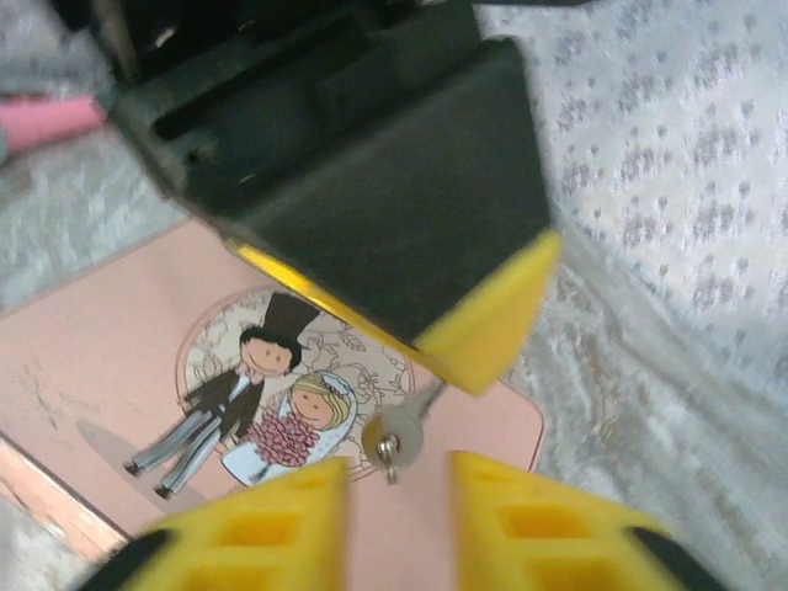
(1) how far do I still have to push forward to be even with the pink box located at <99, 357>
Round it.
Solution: 4 inches
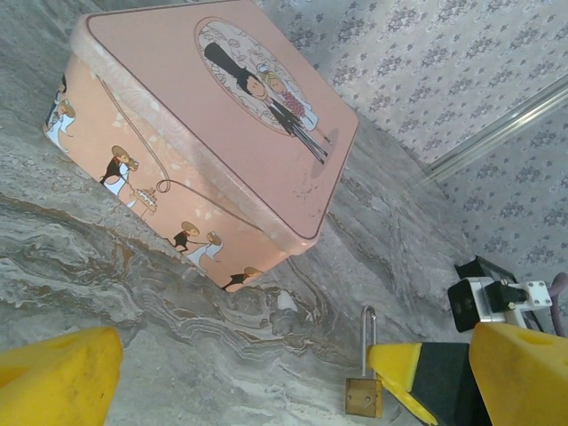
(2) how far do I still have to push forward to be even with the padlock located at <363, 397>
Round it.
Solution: 4 inches
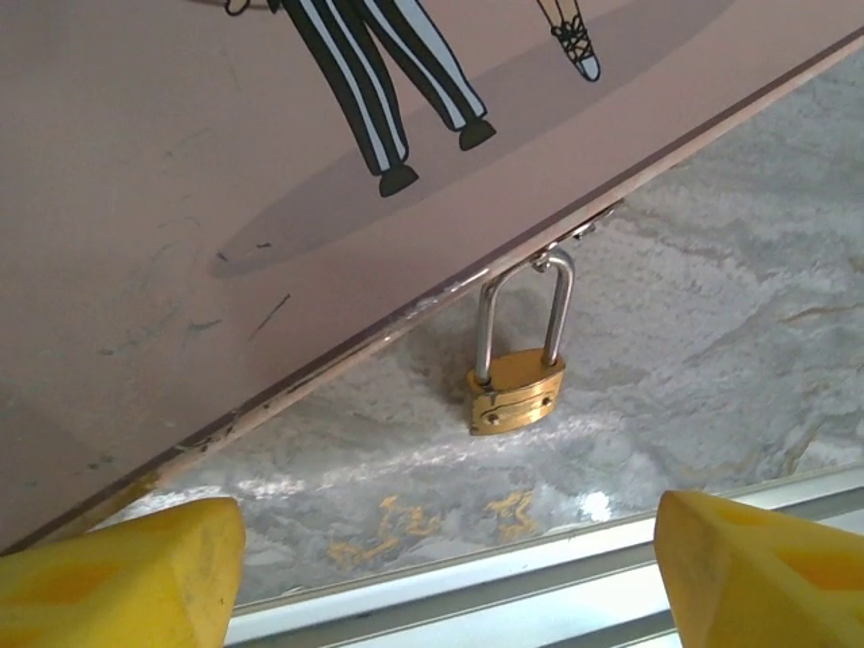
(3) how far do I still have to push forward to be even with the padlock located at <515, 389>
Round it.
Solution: 3 inches
